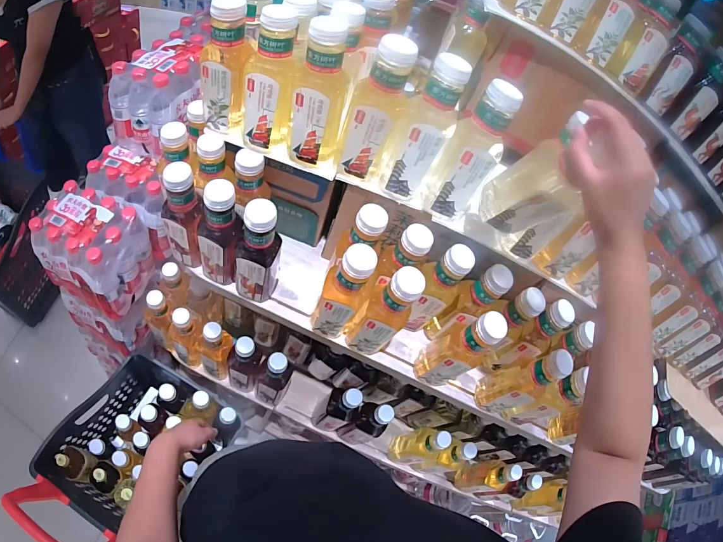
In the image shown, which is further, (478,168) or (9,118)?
(9,118)

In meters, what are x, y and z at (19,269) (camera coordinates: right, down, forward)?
(-1.193, -0.040, 0.993)

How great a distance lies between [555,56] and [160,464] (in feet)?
2.652

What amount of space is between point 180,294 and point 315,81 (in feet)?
1.987

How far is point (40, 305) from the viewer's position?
114.3 cm

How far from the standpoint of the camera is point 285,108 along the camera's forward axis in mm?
438

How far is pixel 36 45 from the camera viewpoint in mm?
666

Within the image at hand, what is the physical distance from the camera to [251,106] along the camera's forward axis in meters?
0.435

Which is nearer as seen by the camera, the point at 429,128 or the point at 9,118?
the point at 429,128

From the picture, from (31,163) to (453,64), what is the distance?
4.195ft

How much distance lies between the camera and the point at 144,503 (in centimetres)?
35.9

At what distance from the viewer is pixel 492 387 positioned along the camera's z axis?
645mm

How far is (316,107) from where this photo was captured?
0.411m

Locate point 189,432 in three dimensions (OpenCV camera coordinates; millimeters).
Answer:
(-257, 246, 517)

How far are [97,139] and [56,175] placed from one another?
195 mm

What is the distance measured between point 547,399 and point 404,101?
481 millimetres

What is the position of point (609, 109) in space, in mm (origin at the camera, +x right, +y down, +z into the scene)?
(213, -137, 259)

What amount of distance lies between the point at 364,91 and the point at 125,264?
0.590 m

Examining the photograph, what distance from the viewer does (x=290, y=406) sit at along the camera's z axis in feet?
3.100

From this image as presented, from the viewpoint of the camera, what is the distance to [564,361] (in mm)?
487
